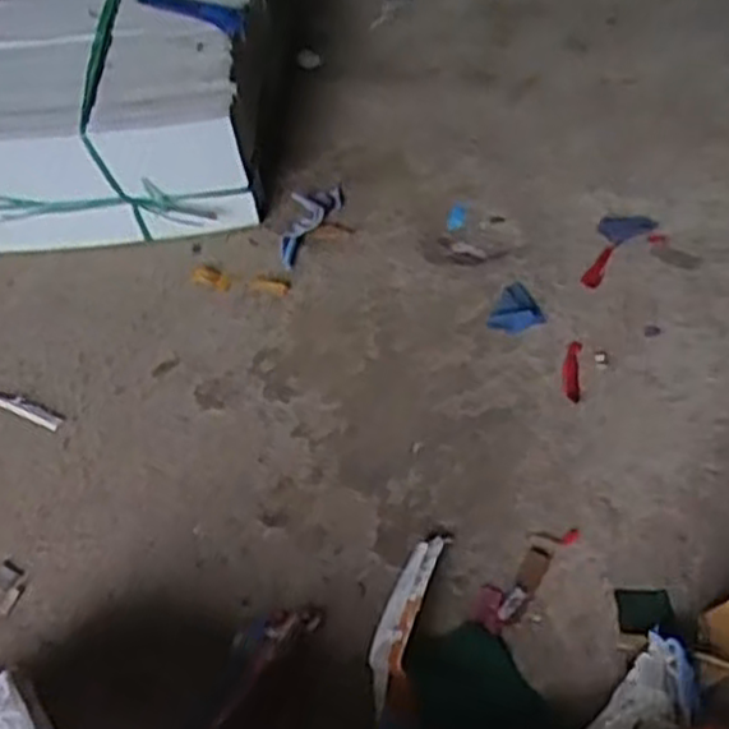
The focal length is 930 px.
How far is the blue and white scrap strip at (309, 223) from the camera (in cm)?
87.4
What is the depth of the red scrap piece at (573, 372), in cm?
73.4
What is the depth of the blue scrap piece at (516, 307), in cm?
78.5
